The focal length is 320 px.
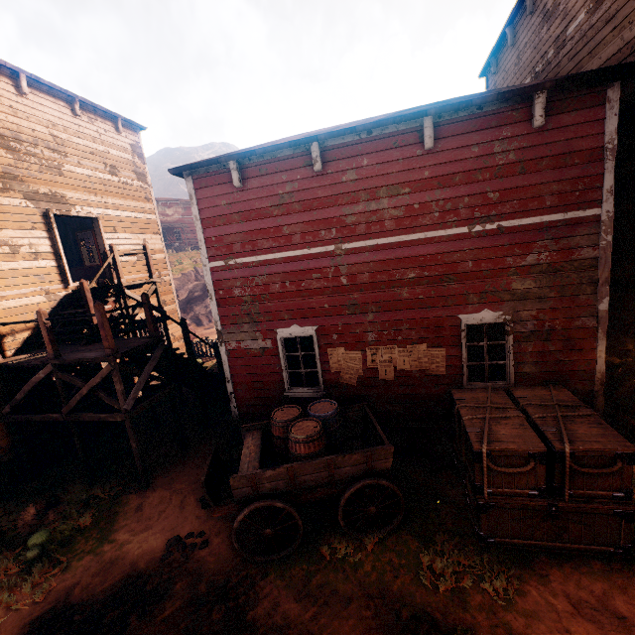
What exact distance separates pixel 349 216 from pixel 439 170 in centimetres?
185

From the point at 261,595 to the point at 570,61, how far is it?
12.2 meters

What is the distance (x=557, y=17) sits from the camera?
7539 mm

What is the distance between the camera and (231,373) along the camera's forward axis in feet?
26.2

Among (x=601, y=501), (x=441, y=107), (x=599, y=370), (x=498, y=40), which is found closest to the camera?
(x=601, y=501)

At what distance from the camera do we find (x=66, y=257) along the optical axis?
15.6 meters

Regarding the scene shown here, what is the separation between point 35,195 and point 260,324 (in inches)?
318

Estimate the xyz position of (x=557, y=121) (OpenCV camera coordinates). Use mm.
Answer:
(4077, -3334, 5402)

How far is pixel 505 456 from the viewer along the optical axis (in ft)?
15.7

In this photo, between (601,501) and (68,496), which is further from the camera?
(68,496)

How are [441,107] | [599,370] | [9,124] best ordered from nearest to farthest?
[441,107] < [599,370] < [9,124]

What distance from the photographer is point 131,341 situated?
26.7 ft

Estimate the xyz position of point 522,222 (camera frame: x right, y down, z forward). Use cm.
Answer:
(377, -174, 584)

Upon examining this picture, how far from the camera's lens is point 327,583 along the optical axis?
4.88 m

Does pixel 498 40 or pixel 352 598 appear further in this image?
pixel 498 40

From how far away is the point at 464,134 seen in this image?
575 centimetres

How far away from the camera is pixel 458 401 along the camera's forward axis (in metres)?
6.20

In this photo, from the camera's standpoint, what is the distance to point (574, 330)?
6062 millimetres

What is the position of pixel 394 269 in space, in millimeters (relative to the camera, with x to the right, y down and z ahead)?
(1585, -992, 6543)

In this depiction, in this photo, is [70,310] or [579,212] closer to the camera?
[579,212]

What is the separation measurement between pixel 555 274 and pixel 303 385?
578 centimetres

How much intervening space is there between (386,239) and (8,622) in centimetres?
901

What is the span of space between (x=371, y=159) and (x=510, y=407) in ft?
17.4
